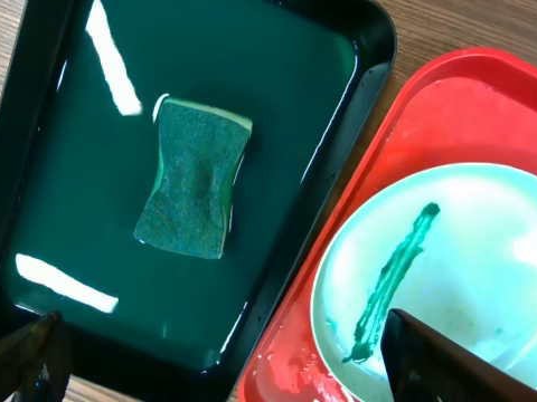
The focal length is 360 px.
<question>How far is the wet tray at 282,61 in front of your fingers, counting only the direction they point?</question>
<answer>about 16.9 cm</answer>
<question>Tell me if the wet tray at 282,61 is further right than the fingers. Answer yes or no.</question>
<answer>yes</answer>
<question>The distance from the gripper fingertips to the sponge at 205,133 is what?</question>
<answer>about 13.3 cm</answer>
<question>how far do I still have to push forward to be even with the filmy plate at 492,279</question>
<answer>about 13.0 cm</answer>
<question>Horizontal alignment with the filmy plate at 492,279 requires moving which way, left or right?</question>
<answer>right</answer>
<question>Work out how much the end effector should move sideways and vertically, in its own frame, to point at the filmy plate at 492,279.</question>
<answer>right 18.6 cm; down 8.6 cm</answer>
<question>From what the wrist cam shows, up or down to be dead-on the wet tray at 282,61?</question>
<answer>up</answer>
